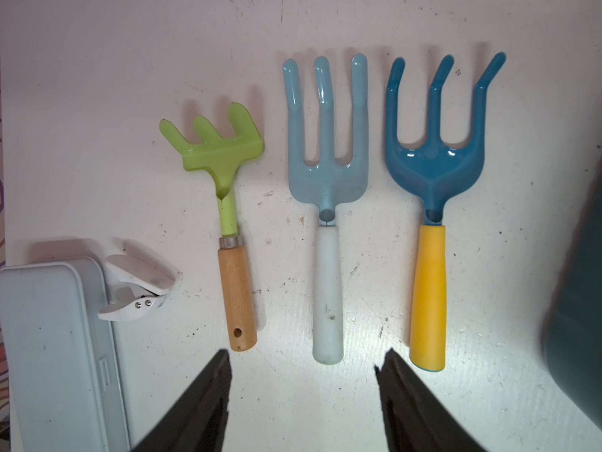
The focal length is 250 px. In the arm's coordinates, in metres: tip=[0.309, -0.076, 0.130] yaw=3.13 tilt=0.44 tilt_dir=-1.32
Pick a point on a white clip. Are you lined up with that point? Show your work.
White clip: pixel (149, 283)
Spot straight below the gripper: (319, 285)
Offset right in the picture ~ -0.144 m
Offset up in the picture ~ -0.004 m
Picture right, in the arm's axes = (cos(yaw), sin(yaw)) = (cos(3.13), sin(3.13)) = (-1.000, 0.012)
Picture up, in the arm's axes = (-sin(yaw), cos(yaw)) = (-0.012, -1.000)
Move = offset right * picture right + offset up * picture up = -0.144 * (-1.000, 0.012) + (-0.004) * (-0.012, -1.000) = (0.144, 0.002) m
Target = tip + move = (0.309, -0.076) + (0.144, 0.002) = (0.453, -0.074) m
Length of the move = sqrt(0.144**2 + 0.002**2) = 0.144 m
Lined up (within 0.02 m)? 0.144 >= 0.02, so no
